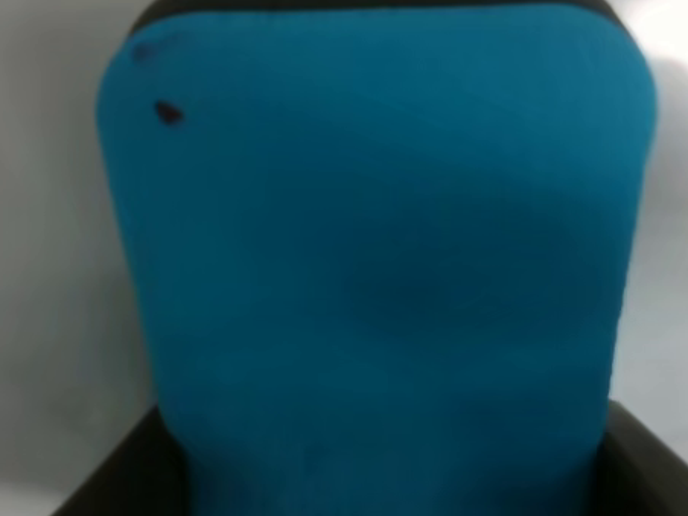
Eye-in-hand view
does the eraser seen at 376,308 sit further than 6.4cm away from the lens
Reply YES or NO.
YES
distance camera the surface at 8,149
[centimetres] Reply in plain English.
In camera coordinates, the surface at 8,149 has a depth of 10.8cm.
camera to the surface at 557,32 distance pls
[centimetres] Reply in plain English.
From the viewpoint of this photo, the surface at 557,32 is 9.2cm away.
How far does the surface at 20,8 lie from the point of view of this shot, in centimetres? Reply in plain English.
The distance from the camera to the surface at 20,8 is 10.0cm.
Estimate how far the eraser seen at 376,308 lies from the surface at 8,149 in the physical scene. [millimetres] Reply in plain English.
The surface at 8,149 and the eraser seen at 376,308 are 47mm apart.
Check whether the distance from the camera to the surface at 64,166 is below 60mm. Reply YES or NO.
NO
